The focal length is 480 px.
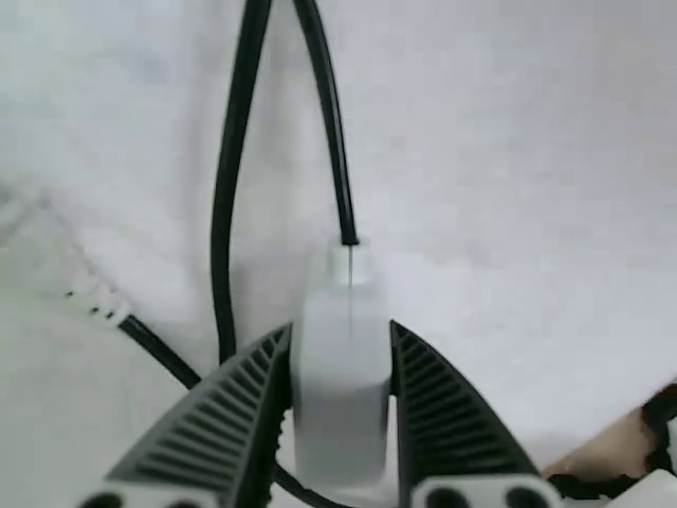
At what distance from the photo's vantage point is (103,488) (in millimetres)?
75

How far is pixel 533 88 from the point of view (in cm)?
11.7

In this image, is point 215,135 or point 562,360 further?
point 562,360

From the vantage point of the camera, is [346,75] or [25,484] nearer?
[346,75]

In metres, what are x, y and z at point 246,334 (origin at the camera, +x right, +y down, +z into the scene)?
(-0.028, 0.024, 0.145)

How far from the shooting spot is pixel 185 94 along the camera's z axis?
0.11m

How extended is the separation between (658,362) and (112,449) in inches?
7.29

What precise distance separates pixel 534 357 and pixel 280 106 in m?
0.11

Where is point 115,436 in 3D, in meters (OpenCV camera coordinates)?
(-0.075, 0.061, 0.161)

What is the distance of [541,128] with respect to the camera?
0.12 meters

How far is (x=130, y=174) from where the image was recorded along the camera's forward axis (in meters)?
0.12

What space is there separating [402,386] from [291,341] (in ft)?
0.10

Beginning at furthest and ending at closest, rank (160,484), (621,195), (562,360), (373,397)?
(562,360) → (621,195) → (373,397) → (160,484)

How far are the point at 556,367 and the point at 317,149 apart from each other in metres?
0.11

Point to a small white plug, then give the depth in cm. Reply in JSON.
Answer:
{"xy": [341, 386], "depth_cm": 11.0}

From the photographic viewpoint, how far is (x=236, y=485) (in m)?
0.08

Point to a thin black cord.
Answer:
[227, 191]

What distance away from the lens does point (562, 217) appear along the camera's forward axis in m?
0.13

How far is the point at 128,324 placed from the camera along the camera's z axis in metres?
0.14
